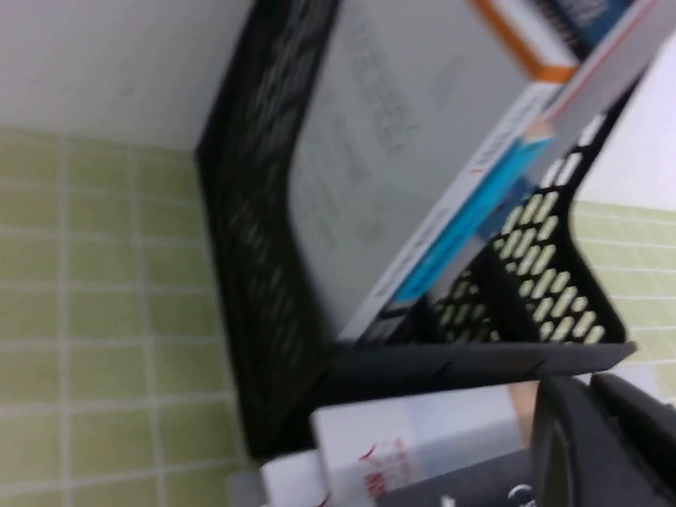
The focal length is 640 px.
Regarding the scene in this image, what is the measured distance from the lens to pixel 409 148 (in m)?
0.29

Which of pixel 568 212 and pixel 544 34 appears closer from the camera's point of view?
pixel 544 34

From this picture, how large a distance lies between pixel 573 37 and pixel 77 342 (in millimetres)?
331

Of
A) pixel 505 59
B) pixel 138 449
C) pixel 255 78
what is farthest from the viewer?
pixel 255 78

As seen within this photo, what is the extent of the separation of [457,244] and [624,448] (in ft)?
0.77

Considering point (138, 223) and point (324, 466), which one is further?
point (138, 223)

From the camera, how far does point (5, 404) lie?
36.5 cm

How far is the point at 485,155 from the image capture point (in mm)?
261

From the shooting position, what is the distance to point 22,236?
0.44m

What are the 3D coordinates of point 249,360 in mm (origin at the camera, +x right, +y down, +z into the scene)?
(-61, 68, 432)

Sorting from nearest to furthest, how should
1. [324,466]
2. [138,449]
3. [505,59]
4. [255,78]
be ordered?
[505,59] → [324,466] → [138,449] → [255,78]

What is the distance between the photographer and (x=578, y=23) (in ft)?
0.85

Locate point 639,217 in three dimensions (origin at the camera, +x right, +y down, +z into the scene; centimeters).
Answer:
(36.8, -5.3, 79.8)

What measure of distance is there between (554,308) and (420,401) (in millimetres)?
220

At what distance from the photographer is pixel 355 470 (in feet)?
0.98

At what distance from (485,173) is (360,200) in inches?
3.18

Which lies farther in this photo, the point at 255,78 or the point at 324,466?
the point at 255,78

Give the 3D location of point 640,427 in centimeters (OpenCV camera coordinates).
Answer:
(4.4, 2.4, 9.4)

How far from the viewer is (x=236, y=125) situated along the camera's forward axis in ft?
1.60

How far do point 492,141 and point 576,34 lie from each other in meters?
0.06

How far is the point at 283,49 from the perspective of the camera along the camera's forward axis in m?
0.41

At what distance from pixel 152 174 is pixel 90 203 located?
0.07 m

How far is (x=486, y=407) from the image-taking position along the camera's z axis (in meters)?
0.35
